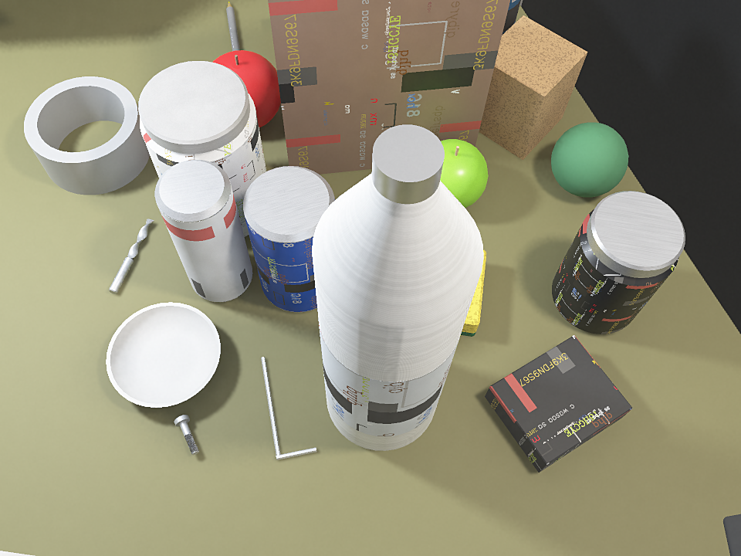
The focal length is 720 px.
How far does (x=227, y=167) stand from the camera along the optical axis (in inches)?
21.39

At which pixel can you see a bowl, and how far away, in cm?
(163, 354), 58.1 cm

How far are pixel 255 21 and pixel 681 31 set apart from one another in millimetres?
527

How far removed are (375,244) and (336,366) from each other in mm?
131

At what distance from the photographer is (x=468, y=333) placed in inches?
23.41

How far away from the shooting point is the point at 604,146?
2.015 ft

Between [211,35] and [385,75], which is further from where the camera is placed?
[211,35]

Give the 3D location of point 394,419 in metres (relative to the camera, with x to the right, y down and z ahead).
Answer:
(0.016, 0.095, 0.482)

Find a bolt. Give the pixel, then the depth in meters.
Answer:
[187, 432], 0.547 meters

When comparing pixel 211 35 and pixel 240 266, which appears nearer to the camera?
pixel 240 266

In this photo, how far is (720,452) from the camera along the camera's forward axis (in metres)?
0.558

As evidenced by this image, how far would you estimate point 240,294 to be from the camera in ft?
1.989

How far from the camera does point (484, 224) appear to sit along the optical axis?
652 mm

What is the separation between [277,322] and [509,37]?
12.77 inches

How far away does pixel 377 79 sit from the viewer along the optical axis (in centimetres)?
57.3

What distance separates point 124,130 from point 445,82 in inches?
11.15

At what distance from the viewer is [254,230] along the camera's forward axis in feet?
1.658

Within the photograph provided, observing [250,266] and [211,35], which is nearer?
[250,266]

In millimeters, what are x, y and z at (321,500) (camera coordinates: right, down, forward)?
(-36, 165, 534)
